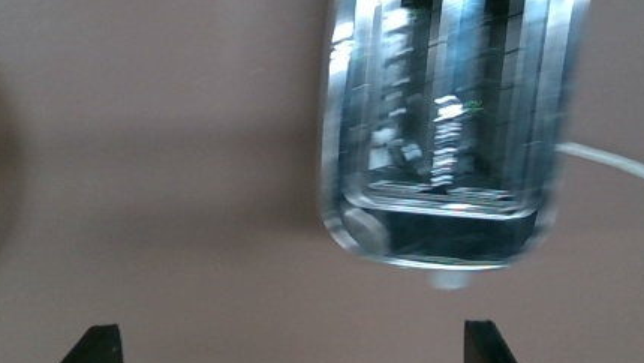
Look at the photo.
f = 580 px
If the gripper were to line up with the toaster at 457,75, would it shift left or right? right
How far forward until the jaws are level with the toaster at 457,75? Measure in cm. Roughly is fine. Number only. 21
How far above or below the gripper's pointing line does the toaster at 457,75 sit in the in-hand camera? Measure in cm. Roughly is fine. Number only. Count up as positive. 6
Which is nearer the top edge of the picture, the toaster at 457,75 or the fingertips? the toaster at 457,75
